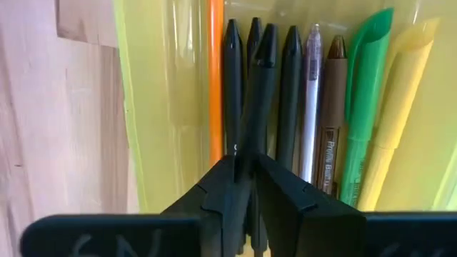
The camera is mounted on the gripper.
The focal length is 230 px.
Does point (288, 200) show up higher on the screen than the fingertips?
No.
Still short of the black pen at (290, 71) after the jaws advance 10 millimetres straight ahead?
Yes
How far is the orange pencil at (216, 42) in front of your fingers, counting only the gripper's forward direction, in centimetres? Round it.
Looks like 3 centimetres.
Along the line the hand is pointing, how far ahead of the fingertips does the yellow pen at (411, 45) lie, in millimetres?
Looks like 20 millimetres.
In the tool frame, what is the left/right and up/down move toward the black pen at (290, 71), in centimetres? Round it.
To center the black pen at (290, 71) on the tool axis, the gripper moves 2 centimetres right and 4 centimetres up.
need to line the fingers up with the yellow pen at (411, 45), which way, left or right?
Right, that's it.
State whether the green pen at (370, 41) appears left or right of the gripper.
Pretty sure it's right.
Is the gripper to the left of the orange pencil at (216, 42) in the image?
No
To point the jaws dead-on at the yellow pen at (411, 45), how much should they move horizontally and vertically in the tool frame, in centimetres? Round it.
To center the yellow pen at (411, 45) on the tool axis, the gripper moves 8 centimetres right and 5 centimetres up.
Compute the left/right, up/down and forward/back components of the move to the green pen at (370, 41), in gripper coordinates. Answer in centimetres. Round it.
Measured from the fingertips in the gripper frame, the green pen at (370, 41) lies 6 centimetres right, 6 centimetres up and 2 centimetres forward.
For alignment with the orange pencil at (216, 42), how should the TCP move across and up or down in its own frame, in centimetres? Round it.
It's 2 centimetres left and 5 centimetres up in the gripper's frame.
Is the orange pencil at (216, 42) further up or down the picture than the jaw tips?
The orange pencil at (216, 42) is further up in the picture.
